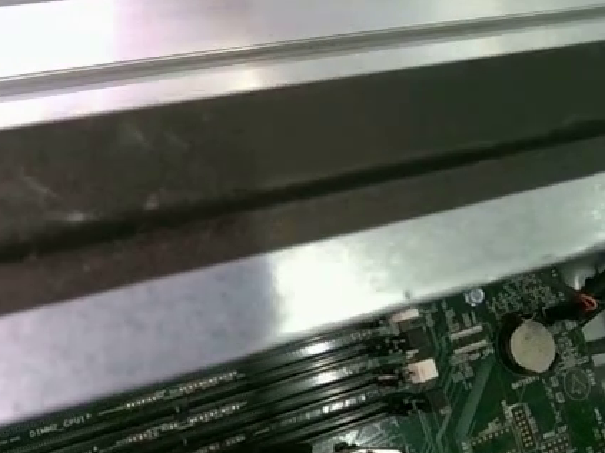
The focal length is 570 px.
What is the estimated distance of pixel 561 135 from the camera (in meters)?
0.051

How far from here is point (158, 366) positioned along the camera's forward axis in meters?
0.036

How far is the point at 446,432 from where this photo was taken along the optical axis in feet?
0.677

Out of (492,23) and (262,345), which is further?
(492,23)

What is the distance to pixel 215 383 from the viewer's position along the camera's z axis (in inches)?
7.14

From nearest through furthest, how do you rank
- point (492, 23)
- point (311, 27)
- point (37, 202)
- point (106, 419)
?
point (37, 202) < point (106, 419) < point (311, 27) < point (492, 23)

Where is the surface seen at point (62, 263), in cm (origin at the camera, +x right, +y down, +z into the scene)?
(-1.6, 0.2, 3.6)

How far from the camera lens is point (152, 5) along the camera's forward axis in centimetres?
23.6

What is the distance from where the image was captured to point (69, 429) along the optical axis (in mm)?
164

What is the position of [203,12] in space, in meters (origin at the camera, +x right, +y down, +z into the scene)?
(-0.043, -0.092, 0.243)

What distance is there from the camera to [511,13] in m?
0.295

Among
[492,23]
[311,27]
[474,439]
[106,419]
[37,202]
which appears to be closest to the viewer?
[37,202]

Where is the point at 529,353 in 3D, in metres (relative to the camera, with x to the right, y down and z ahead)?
(0.085, 0.048, 0.219)

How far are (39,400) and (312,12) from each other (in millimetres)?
252

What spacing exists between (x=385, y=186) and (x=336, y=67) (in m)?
0.222

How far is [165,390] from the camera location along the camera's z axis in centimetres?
17.5

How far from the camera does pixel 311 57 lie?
9.99 inches

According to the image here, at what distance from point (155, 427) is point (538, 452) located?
0.143 m

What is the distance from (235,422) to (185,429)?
0.054ft

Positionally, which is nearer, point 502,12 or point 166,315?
point 166,315

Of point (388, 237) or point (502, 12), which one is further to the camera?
point (502, 12)
